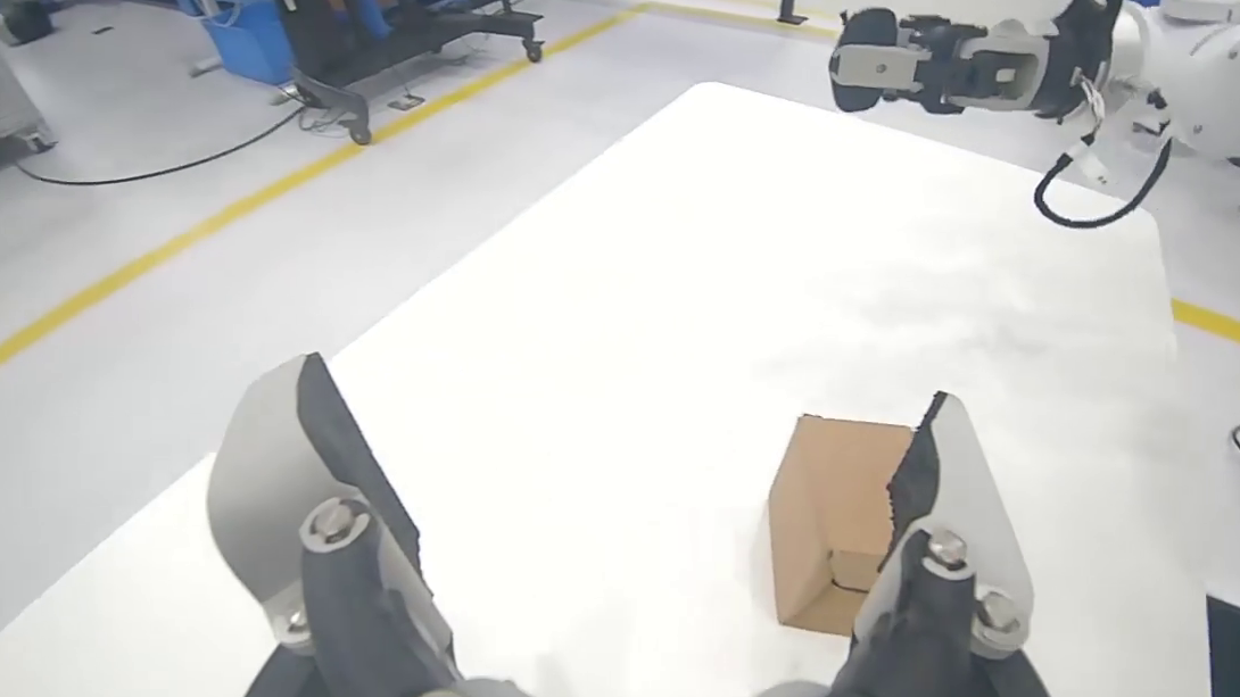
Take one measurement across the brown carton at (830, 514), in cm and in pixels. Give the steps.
True size ≈ 11.2 cm
Edge pixels: (806, 627), (850, 421)
Size in pixels = √((850 - 806)² + (627 - 421)²) = 211 px
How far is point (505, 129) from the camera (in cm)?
201.6
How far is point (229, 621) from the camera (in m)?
0.283
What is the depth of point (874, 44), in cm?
31.9
